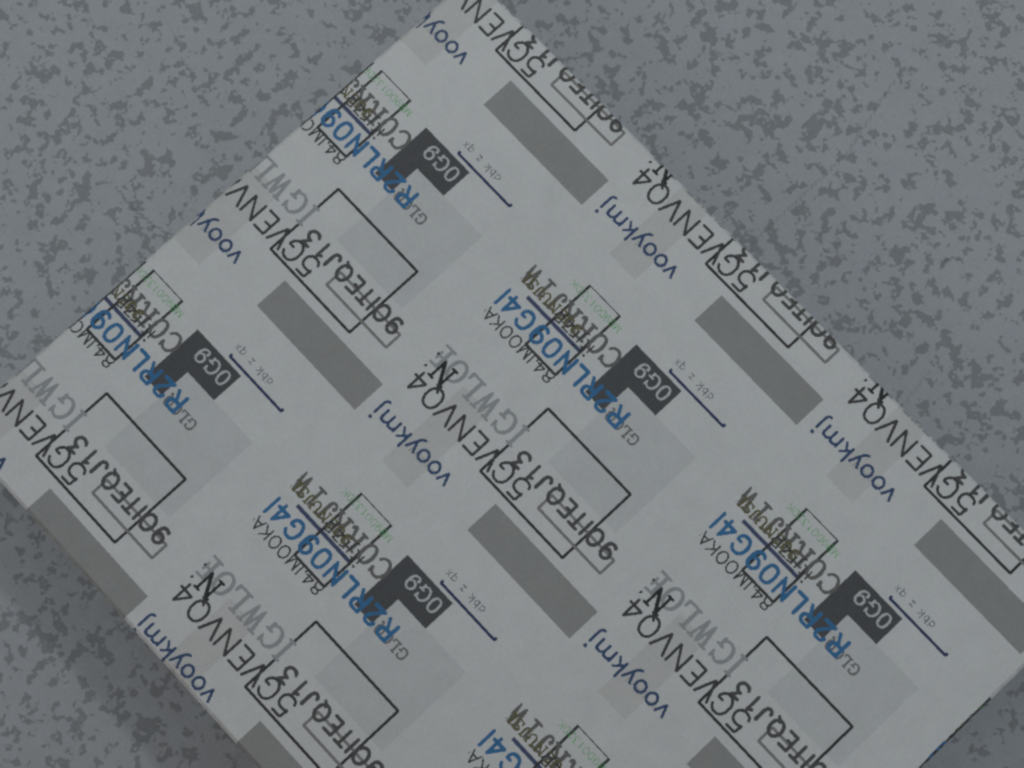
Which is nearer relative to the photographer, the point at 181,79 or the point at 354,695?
the point at 354,695

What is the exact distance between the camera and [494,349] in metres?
0.55

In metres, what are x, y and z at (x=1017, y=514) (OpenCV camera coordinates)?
(0.127, 0.033, 0.572)

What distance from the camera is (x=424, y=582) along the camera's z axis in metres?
0.54

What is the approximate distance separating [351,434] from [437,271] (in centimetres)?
4.5

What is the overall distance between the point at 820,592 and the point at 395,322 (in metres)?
0.12

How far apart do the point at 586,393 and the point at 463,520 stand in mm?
43

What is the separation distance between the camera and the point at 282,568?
0.54 metres

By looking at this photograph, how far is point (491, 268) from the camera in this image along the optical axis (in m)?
0.55

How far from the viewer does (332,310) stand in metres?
0.55

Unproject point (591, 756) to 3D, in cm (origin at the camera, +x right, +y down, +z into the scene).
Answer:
(1.9, 8.7, 53.0)

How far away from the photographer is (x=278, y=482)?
54.3cm

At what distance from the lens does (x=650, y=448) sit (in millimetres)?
545

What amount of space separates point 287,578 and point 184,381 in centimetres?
5.4

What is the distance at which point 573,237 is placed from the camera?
0.56 metres

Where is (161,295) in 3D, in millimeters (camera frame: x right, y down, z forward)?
(-85, -21, 552)

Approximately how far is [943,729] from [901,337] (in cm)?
10.5

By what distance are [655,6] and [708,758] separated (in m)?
0.20

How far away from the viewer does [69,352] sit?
21.61 inches

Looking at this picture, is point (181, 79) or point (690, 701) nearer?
point (690, 701)
